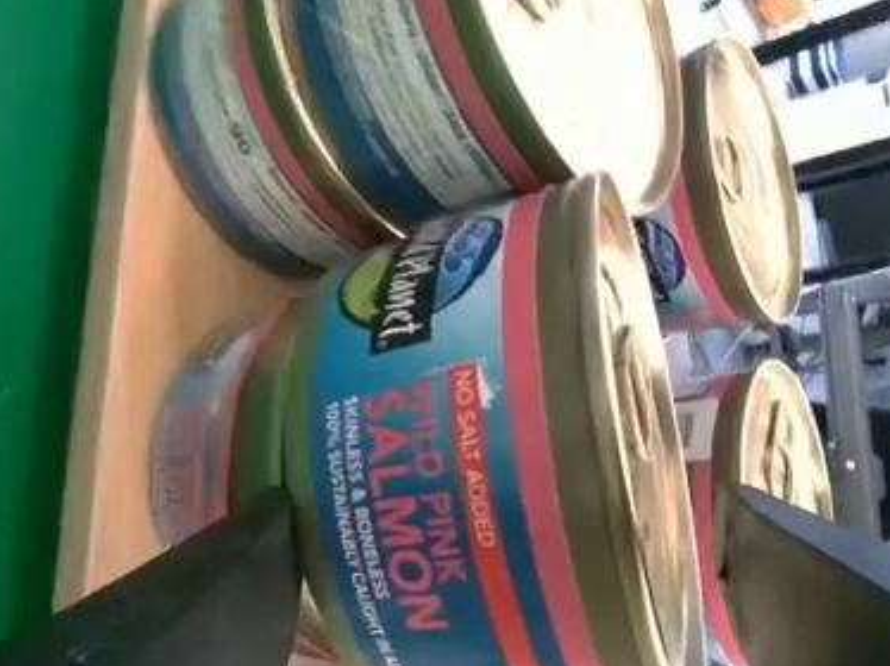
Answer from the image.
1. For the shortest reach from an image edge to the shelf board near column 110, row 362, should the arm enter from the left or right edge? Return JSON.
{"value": "left"}
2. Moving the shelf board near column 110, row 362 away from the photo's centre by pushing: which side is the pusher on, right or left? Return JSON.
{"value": "right"}
